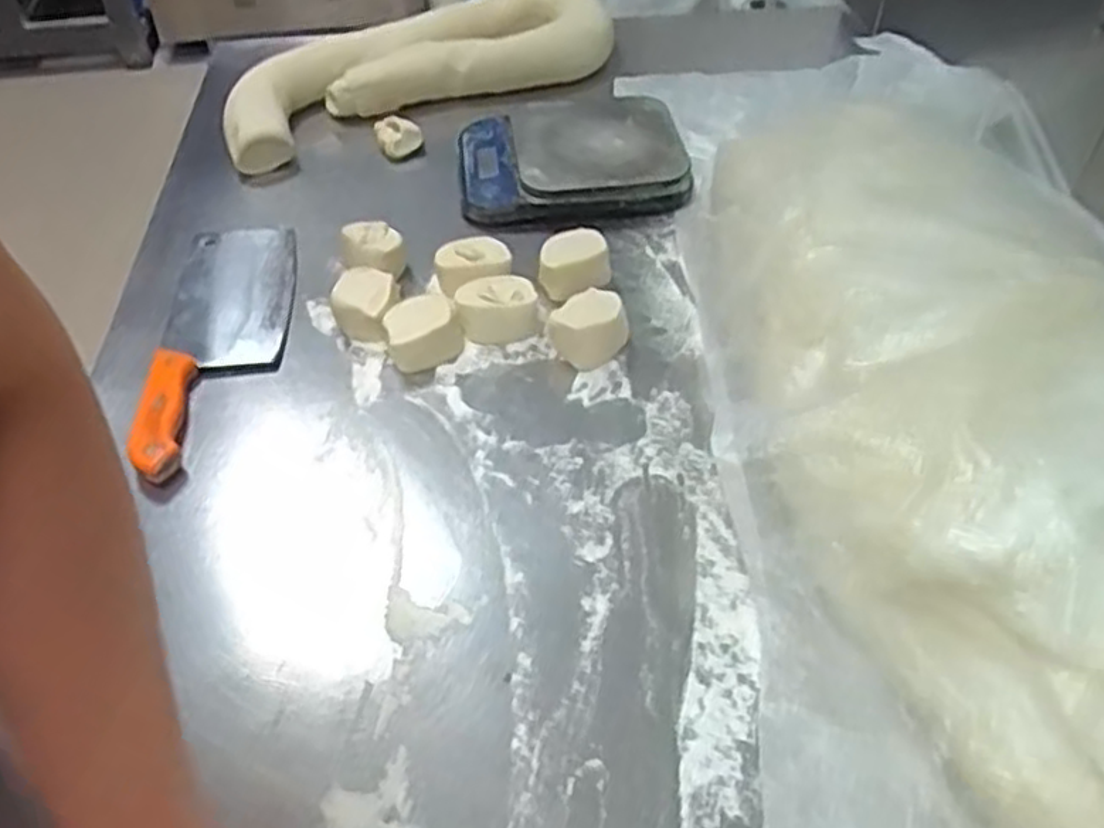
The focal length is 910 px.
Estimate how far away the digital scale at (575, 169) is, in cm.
82.2
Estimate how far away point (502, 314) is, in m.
0.664
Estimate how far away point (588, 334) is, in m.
0.643
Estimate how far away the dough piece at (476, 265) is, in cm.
71.9
